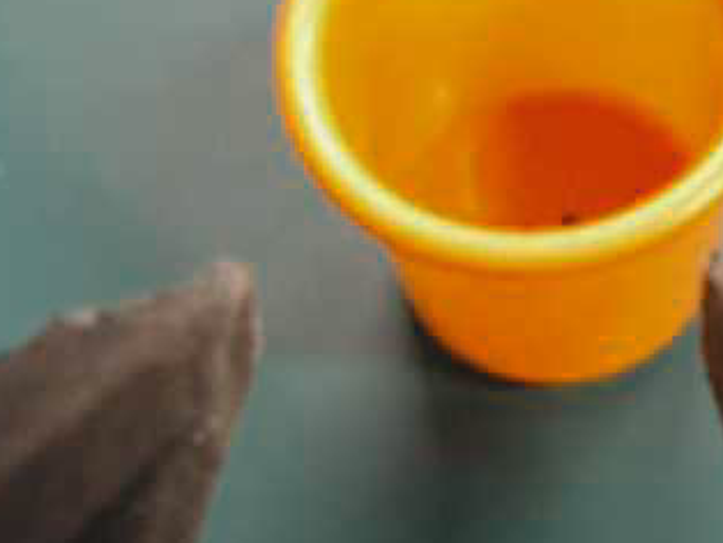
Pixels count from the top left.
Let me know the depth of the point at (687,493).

It's roughly 18.4cm from the lens.

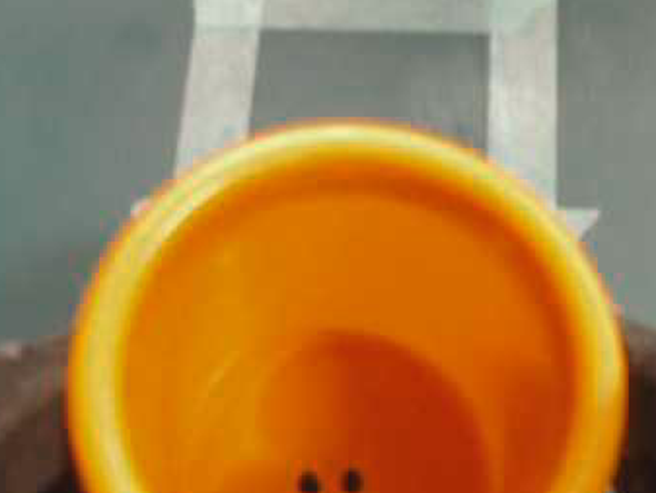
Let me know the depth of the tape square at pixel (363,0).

It's roughly 20.9cm from the lens.

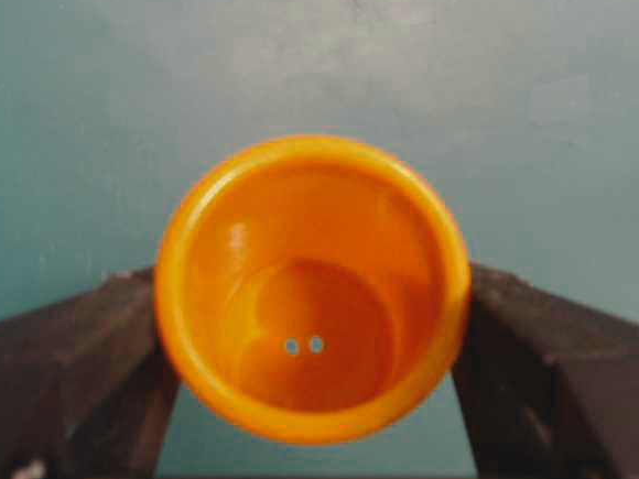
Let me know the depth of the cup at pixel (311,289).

It's roughly 15.8cm from the lens.

